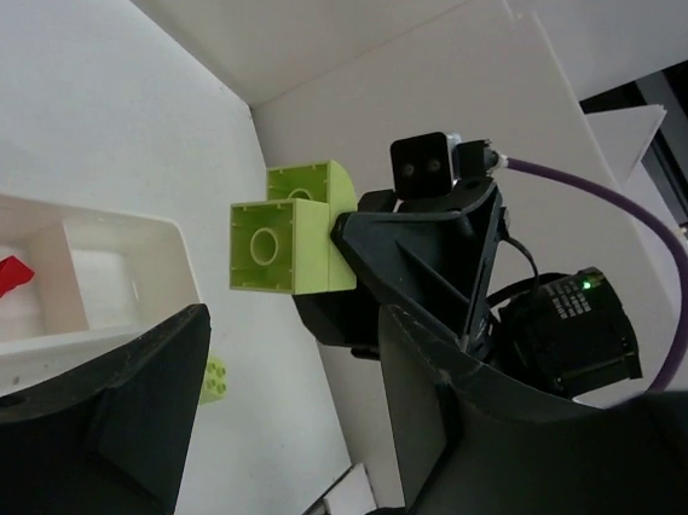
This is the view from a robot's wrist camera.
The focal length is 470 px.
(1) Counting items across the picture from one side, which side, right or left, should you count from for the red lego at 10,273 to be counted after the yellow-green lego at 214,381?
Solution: right
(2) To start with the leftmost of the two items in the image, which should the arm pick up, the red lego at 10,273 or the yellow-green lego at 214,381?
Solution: the red lego
